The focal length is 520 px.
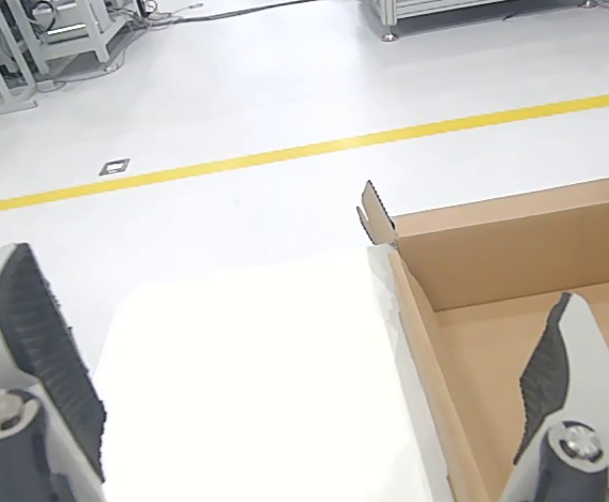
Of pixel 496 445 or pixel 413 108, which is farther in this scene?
pixel 413 108

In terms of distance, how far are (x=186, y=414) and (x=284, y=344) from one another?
9.1 cm

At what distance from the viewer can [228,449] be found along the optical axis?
0.34 metres

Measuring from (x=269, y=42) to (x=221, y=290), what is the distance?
10.197 feet

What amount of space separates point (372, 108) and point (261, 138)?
518mm

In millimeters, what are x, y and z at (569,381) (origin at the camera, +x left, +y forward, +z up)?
(-49, 93, -24)

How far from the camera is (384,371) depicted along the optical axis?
14.45 inches

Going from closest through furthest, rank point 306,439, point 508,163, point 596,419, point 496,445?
point 596,419, point 496,445, point 306,439, point 508,163

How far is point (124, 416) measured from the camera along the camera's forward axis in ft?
1.22

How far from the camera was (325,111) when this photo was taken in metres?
2.39

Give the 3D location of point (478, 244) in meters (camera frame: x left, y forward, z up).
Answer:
(-0.132, 0.391, 0.005)

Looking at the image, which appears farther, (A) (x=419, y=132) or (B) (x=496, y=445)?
(A) (x=419, y=132)

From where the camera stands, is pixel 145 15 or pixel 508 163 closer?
pixel 508 163

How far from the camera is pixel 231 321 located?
435mm

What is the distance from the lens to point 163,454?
34.2 centimetres

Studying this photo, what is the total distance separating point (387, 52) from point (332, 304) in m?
2.66

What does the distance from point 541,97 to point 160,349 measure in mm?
2200

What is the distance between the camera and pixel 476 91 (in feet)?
7.57

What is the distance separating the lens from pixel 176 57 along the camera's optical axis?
3388mm

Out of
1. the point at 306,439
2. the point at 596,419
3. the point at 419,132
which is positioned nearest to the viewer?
the point at 596,419

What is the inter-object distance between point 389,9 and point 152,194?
178.6 centimetres

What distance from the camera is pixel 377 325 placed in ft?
1.31

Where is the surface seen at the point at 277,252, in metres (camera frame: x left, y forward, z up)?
(0.085, 1.646, -0.004)
